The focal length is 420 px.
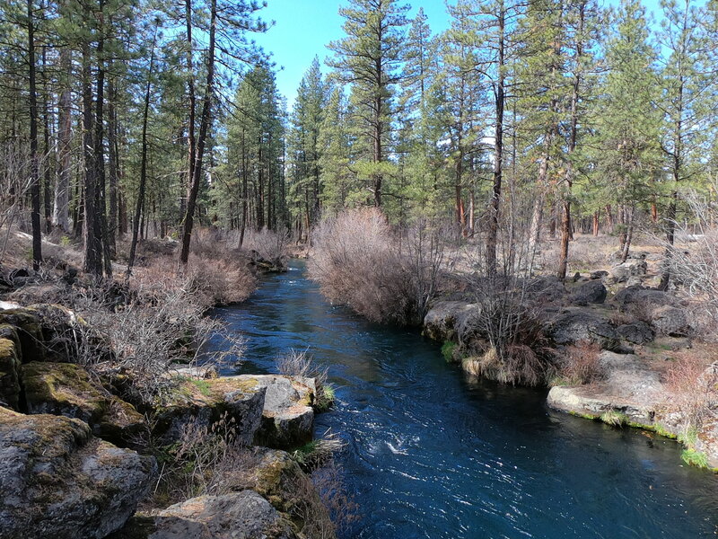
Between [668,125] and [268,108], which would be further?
[268,108]

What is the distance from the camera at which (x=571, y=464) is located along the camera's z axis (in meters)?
7.05

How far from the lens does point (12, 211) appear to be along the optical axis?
7.59 metres

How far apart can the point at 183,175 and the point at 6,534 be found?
23489mm

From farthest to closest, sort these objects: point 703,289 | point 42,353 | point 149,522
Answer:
point 703,289, point 42,353, point 149,522

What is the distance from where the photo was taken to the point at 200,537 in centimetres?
302

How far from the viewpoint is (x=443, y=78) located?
16328mm

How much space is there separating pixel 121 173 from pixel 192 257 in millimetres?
10722

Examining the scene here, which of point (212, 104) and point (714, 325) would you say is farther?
point (212, 104)

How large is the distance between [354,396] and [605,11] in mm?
21124

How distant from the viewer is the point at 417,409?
29.5 feet

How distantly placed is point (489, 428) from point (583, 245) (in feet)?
84.0

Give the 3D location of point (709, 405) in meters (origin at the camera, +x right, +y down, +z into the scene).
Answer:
(6.20, 2.41, 7.48)

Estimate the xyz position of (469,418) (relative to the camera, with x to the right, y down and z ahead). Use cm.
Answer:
(228, 305, 869)

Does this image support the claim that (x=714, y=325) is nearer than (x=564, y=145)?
Yes

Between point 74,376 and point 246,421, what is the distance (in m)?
2.02

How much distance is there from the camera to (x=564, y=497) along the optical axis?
20.2 ft

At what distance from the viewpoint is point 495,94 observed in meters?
15.5

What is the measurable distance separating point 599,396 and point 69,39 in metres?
14.9

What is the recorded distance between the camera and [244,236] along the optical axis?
1251 inches

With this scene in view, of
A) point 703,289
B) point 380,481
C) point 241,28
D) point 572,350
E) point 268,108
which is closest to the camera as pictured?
point 380,481

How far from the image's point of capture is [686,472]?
6730 millimetres

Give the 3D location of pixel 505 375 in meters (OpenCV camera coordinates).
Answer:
(3.70, 2.68, 10.64)
